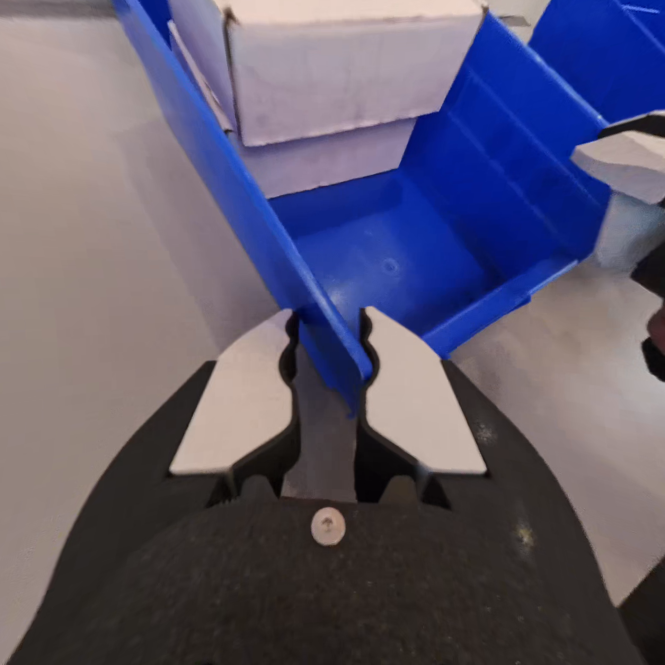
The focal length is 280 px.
the point at (186, 225)/the point at (215, 507) closer to camera	the point at (215, 507)
estimated 3D distance, the point at (157, 353) to the point at (257, 36)	16.6 cm
sensor-to-point at (602, 489) distance	19.6 cm
camera-to-point at (510, 216) distance	21.7 cm
the point at (157, 353) z distance from camera	16.9 cm
the point at (407, 58) z distance from camera	16.2 cm
